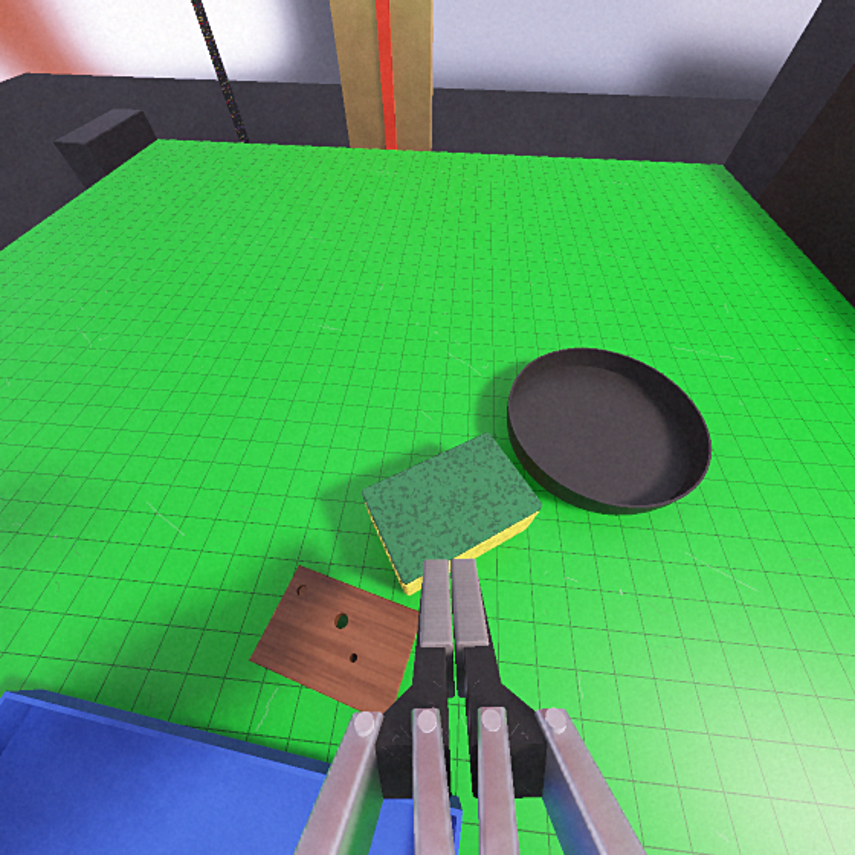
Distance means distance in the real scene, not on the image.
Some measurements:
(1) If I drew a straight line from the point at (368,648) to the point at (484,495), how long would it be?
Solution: 104 mm.
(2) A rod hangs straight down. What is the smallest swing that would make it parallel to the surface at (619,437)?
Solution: 90°.
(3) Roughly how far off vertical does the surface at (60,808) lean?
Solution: 90°.
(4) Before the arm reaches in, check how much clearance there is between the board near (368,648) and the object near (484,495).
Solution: 6 mm.
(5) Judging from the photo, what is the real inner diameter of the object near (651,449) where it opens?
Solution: 139 mm.
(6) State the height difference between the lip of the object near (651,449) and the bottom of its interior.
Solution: 18 mm.
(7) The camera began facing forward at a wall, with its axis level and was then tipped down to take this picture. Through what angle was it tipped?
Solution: 56°.
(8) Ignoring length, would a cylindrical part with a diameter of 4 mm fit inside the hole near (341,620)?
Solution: Yes.
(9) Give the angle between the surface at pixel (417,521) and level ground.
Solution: 0°.
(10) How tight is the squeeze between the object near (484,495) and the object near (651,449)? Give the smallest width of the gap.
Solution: 21 mm.
